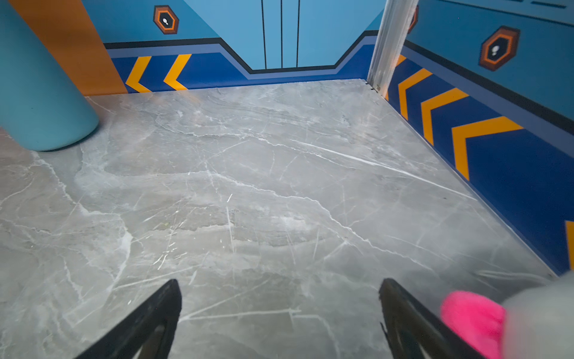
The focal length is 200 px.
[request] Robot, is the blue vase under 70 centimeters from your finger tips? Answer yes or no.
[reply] yes
